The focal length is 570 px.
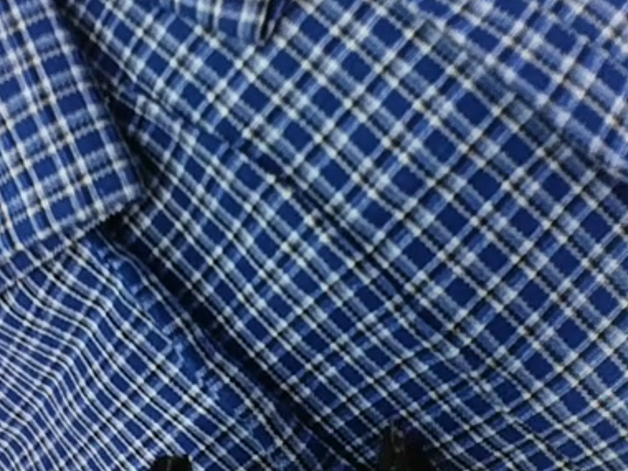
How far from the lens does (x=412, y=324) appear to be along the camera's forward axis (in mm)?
87

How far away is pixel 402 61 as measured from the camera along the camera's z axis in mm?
78

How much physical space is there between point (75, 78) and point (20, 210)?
0.025m

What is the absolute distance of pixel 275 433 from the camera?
9.8 centimetres

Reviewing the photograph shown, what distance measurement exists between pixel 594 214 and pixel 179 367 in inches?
2.86

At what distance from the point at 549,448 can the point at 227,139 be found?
75mm

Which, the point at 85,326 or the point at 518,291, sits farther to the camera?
the point at 85,326

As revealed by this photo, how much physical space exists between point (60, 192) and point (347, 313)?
51mm

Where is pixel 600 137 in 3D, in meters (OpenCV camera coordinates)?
(0.038, -0.012, 0.068)

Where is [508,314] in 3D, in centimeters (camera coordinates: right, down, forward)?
(2.9, 1.2, 8.3)

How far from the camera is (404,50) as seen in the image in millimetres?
78

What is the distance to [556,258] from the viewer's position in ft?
0.257

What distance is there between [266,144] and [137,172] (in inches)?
0.89

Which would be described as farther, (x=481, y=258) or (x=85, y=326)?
(x=85, y=326)

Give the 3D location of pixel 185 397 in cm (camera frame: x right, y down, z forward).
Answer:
(-2.3, 2.9, 9.9)

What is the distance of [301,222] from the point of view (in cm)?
8.8

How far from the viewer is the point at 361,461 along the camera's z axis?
0.102 m

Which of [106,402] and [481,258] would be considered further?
[106,402]

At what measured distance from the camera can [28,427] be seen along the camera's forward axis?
0.404 feet

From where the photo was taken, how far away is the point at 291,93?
0.276ft
